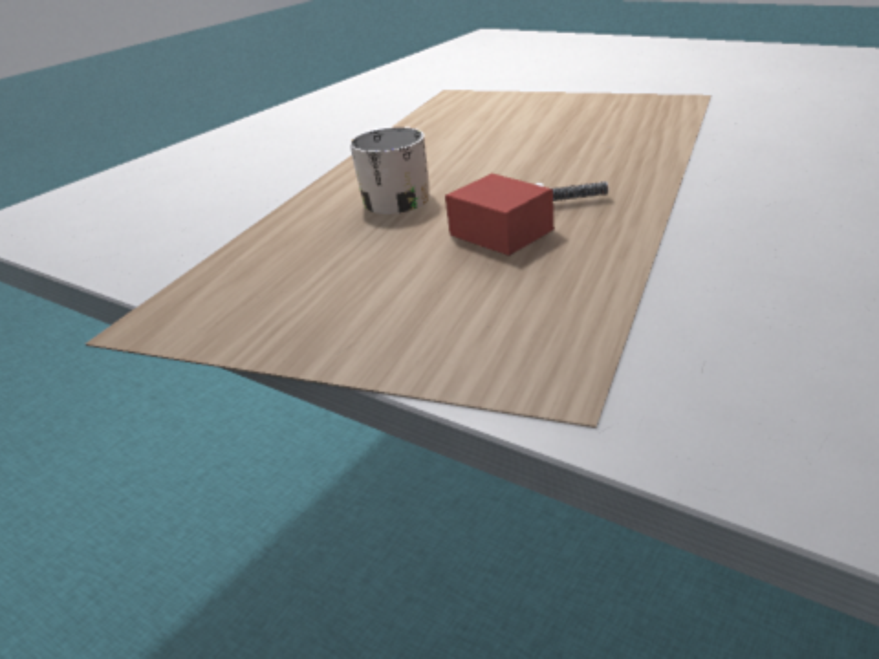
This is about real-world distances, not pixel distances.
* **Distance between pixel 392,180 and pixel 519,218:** 131 millimetres
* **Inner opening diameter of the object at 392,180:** 59 millimetres
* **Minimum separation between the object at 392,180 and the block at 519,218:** 61 millimetres
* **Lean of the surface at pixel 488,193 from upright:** 90 deg
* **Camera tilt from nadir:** 58 deg
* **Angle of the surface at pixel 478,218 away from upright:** 0 deg
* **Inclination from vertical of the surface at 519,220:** 1 deg
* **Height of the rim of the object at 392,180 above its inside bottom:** 53 millimetres
